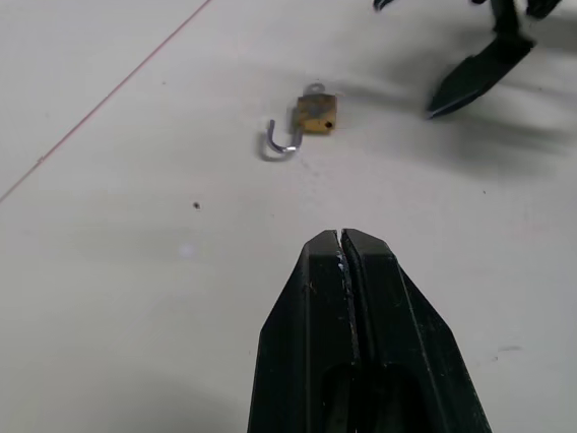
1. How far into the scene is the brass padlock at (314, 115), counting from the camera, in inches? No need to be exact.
9 inches.
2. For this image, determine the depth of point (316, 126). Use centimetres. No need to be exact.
23 centimetres.
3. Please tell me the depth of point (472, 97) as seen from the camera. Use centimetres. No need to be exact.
22 centimetres.
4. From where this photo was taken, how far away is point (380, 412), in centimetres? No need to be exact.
6 centimetres.
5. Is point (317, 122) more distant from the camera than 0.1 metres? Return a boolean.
True
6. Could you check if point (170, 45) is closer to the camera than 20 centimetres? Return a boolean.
False
